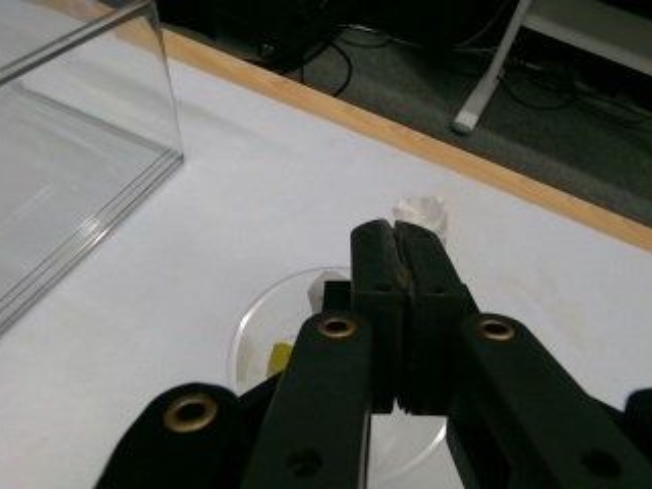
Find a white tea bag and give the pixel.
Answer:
[422,214]

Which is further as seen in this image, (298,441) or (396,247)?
(396,247)

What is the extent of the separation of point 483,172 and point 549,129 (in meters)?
1.428

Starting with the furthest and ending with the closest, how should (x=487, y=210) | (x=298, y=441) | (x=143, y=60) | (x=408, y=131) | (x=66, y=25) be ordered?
(x=408, y=131) > (x=487, y=210) > (x=66, y=25) > (x=143, y=60) > (x=298, y=441)

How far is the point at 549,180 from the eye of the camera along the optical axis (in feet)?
4.566

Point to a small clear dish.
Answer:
(261, 329)

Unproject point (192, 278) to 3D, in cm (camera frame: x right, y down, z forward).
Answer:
(-7.5, 1.9, 25.5)

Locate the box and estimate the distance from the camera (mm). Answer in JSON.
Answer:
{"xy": [33, 184], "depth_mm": 277}

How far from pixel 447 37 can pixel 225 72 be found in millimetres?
1295

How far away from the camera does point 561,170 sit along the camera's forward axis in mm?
1427

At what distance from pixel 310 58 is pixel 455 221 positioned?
1511 mm

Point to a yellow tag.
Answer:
[284, 357]

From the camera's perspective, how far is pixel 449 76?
1695 millimetres

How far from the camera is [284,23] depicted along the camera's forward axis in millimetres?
1446

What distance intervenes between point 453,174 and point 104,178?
239 mm

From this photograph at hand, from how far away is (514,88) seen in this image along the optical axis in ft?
5.576

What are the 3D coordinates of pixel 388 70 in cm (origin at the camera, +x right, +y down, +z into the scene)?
(23.8, -66.2, 166.8)

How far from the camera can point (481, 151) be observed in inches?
56.60

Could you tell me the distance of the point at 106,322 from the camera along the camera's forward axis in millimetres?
234

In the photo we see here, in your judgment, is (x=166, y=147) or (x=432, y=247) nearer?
(x=432, y=247)

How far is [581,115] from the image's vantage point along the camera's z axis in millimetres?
1646
